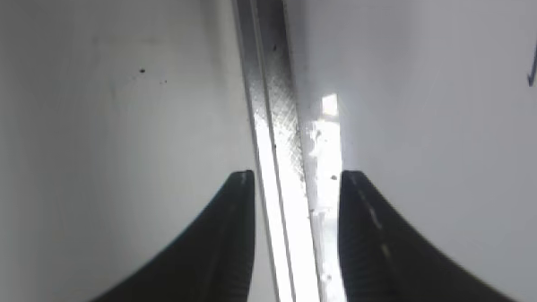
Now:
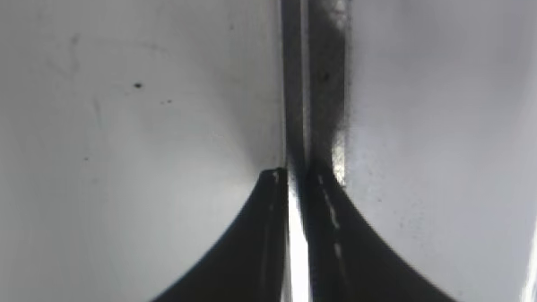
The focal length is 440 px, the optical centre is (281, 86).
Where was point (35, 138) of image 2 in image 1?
[67, 119]
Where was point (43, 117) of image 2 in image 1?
[73, 102]
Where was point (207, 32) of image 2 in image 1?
[190, 28]
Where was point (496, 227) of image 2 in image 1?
[423, 165]
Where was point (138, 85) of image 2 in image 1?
[142, 71]
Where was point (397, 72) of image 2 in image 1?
[330, 47]
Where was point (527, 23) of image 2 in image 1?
[416, 5]
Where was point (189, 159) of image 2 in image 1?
[183, 127]
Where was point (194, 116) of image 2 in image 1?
[185, 93]
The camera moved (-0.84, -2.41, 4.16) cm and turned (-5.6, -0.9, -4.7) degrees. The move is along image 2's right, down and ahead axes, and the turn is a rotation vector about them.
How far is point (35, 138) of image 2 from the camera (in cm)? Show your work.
Match in image 1: (67, 119)
Lens distortion: small
With the camera's turn undone = (67, 119) rotated by (5.6, 0.9, 4.7) degrees = (75, 59)
Shift in y = 59 - 138 = -79 px
Pixels from centre = 59 - 86 = -27 px
Depth = (focal length * move down - pixels from centre * move ahead) / shift = (440 * (-2.41) - (-27) * 4.16) / (-79) = (-1060.4 - (-112.32)) / (-79) = -948.08 / (-79) = 12.0 cm
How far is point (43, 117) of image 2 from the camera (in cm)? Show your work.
Match in image 1: (73, 102)
Lens distortion: small
With the camera's turn undone = (73, 102) rotated by (5.6, 0.9, 4.7) degrees = (82, 42)
Shift in y = 42 - 117 = -75 px
Pixels from centre = 42 - 86 = -44 px
Depth = (focal length * move down - pixels from centre * move ahead) / shift = (440 * (-2.41) - (-44) * 4.16) / (-75) = (-1060.4 - (-183.04)) / (-75) = -877.36 / (-75) = 11.7 cm
